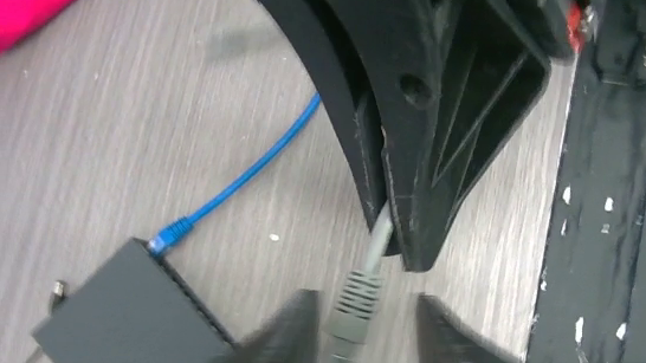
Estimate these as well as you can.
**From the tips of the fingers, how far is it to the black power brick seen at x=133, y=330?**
23.8 centimetres

